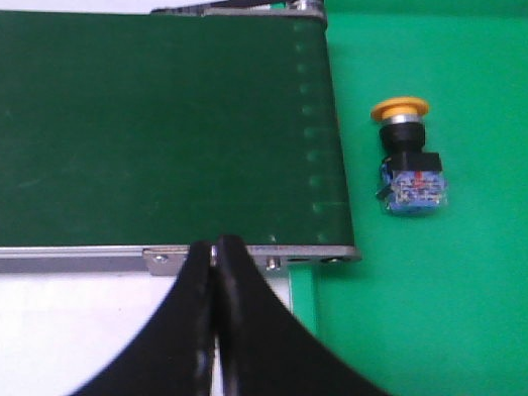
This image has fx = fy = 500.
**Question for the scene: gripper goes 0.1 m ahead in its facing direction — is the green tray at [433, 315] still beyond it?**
yes

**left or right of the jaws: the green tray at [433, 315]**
right

